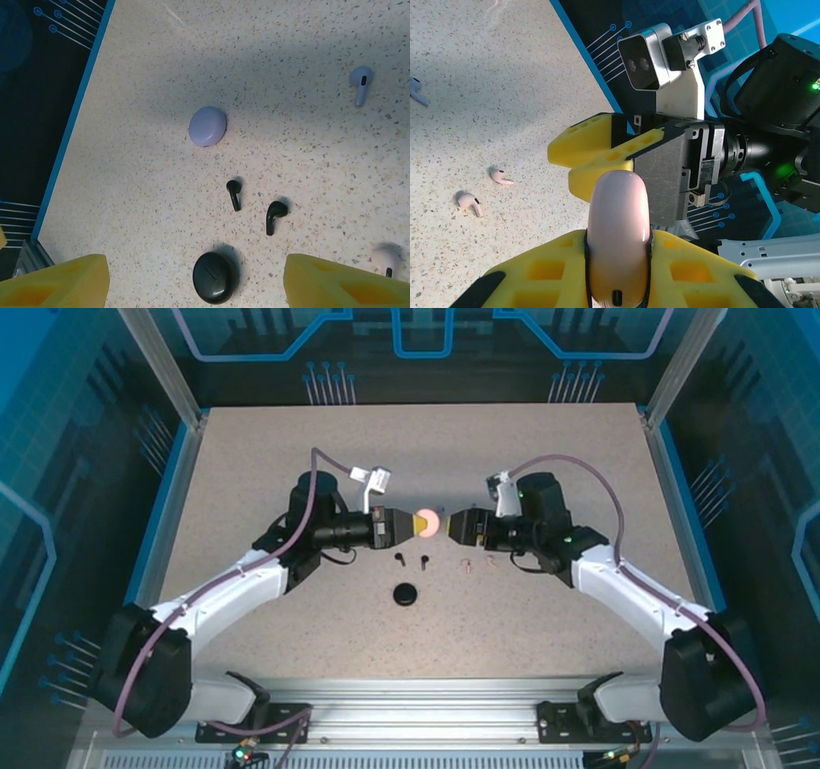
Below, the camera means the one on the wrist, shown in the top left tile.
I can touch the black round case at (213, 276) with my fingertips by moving 0.8 in right, 5.4 in down and 4.7 in forward.
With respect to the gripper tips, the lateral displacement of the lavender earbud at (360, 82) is 5.3 in right.
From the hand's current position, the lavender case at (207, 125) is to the right.
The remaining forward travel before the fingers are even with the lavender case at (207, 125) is 9.2 in.
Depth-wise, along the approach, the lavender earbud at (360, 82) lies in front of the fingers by 6.2 in.
